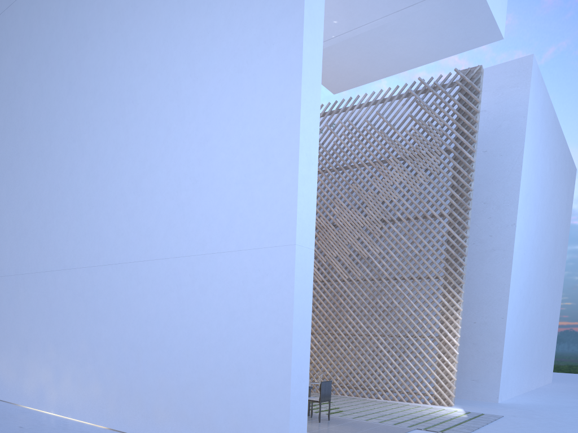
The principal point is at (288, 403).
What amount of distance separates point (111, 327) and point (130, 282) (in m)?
0.44

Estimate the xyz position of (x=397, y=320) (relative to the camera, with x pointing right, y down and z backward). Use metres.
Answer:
(1.51, -1.15, -6.44)

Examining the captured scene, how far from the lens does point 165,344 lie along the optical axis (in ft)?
11.4

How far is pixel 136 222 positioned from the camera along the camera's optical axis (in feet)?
11.6

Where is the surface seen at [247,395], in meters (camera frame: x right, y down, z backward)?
(-0.27, -0.05, -3.02)

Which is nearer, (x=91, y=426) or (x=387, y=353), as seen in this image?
(x=91, y=426)

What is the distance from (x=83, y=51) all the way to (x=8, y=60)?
1.39 m

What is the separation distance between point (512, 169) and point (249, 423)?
574cm

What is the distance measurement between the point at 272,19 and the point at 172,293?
1.74 meters

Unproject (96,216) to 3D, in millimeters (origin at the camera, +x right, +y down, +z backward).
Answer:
(-1596, -1553, -3856)

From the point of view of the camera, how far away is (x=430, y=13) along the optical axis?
4.44m

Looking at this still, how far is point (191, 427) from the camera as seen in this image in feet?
11.1

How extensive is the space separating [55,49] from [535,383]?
8.81 metres

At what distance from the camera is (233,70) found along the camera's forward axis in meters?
2.84

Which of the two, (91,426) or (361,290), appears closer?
(91,426)

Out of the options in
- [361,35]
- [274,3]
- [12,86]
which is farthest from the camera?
[361,35]

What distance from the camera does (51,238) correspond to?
14.2 ft

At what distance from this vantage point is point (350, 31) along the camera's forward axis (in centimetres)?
441

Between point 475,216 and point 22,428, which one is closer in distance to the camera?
point 22,428

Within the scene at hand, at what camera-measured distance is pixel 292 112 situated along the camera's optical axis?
8.58 ft

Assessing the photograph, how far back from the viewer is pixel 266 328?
113 inches

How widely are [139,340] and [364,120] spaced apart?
488cm

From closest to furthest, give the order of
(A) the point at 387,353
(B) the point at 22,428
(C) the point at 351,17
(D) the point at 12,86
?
1. (B) the point at 22,428
2. (C) the point at 351,17
3. (D) the point at 12,86
4. (A) the point at 387,353
